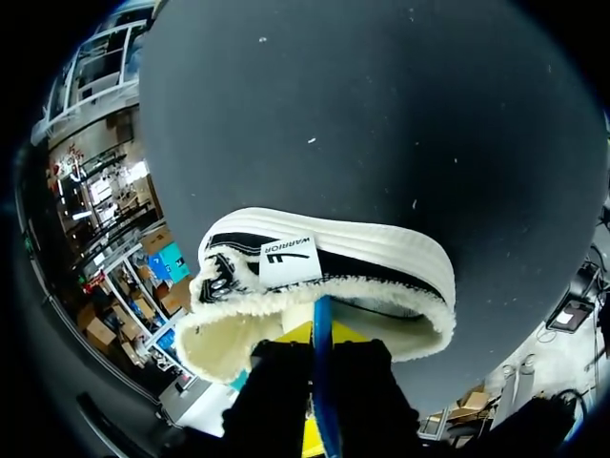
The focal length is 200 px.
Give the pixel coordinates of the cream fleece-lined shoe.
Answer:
(324, 271)

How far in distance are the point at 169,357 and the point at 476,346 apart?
3.561 m

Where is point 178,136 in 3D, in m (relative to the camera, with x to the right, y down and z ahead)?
(-0.194, -0.148, 0.198)

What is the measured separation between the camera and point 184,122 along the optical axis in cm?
17.6

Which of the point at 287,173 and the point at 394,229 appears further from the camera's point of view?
the point at 287,173

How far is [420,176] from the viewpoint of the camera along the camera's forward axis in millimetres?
96

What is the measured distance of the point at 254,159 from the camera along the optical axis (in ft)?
0.499

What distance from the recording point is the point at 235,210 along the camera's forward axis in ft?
0.665

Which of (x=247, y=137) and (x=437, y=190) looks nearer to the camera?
(x=437, y=190)

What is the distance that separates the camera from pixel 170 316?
7.124 feet

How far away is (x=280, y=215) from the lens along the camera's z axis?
0.533 feet

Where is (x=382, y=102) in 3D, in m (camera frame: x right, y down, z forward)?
(0.034, -0.076, 0.084)

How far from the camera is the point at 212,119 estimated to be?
151 millimetres

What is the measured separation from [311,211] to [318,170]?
1.32 inches

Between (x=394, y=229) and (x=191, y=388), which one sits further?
(x=191, y=388)

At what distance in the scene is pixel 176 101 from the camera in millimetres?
164

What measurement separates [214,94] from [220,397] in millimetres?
3892

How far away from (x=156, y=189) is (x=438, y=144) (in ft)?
1.789
